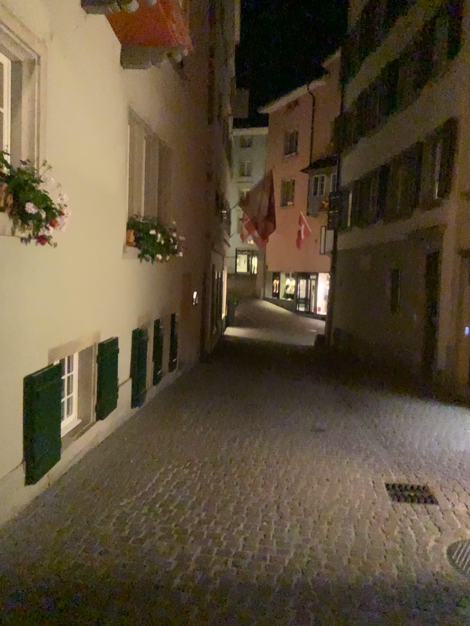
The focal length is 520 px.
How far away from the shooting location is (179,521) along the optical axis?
374 centimetres

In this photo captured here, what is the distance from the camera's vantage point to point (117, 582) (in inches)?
115

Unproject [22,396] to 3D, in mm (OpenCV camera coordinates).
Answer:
(-1505, 640, 3721)

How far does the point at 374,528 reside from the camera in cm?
385

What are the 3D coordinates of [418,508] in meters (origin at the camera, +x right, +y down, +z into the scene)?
(1.50, 1.65, 4.27)

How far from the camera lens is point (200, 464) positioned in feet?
16.3

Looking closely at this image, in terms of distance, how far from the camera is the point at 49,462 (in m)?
4.23

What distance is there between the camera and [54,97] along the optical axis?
158 inches

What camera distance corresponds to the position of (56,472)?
14.6 feet

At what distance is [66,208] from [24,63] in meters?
1.15

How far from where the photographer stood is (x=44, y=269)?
13.3ft

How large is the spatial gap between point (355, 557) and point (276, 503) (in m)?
0.90

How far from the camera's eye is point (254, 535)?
359cm

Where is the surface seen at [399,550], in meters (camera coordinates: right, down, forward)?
(1.11, 1.65, 3.54)

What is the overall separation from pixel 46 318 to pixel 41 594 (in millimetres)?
2041

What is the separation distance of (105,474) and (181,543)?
4.53 ft
